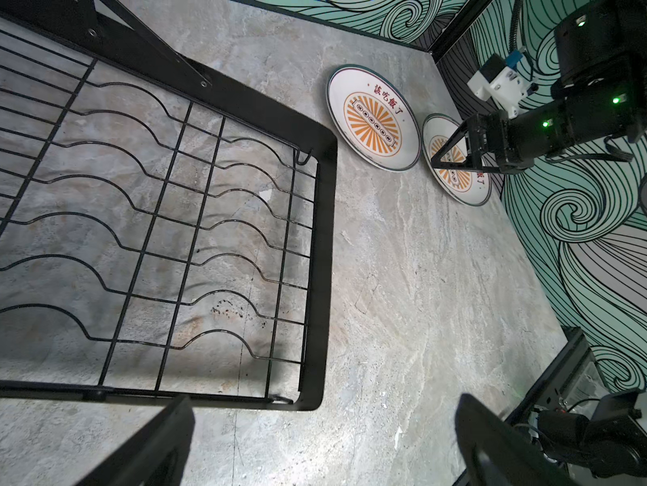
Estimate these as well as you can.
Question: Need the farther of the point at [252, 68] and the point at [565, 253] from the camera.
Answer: The point at [565, 253].

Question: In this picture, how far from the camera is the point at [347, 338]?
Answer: 32.9 cm.

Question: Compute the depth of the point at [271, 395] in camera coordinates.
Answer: 26.6 cm.

